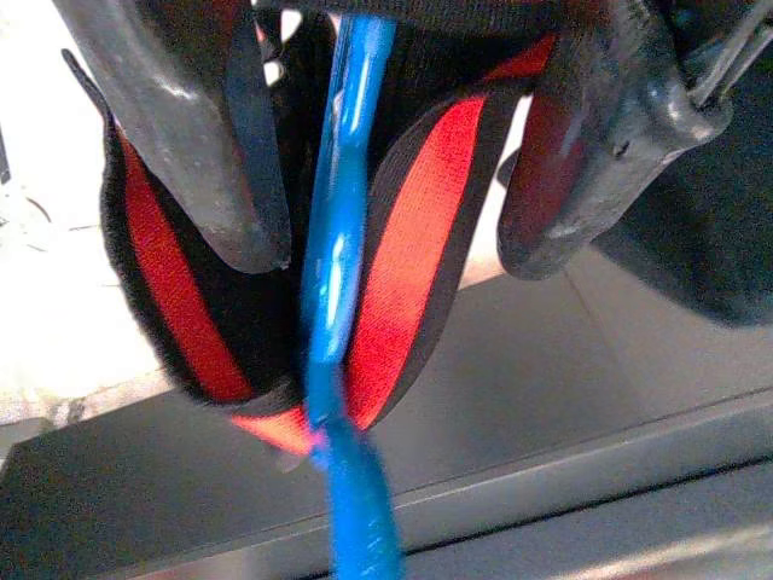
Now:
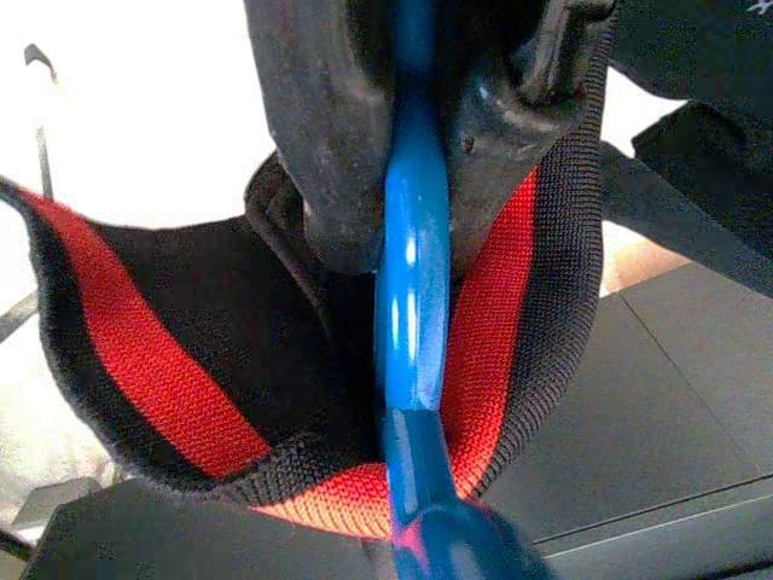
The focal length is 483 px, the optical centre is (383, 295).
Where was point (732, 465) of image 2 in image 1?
[628, 410]
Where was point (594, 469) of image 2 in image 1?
[517, 413]
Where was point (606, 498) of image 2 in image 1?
[525, 437]
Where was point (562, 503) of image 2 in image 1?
[487, 441]
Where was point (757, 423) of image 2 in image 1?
[653, 375]
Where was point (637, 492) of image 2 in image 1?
[550, 432]
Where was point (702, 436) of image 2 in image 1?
[608, 386]
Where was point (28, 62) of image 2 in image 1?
out of view
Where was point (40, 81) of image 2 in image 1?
out of view
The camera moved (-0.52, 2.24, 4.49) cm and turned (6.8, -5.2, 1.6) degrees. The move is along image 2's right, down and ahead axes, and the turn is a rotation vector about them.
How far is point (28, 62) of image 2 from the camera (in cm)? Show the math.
In image 1: out of view, so can't triangulate
Estimated depth ≈ 72.0 cm
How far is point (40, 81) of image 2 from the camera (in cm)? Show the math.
In image 1: out of view, so can't triangulate
Estimated depth ≈ 72.5 cm
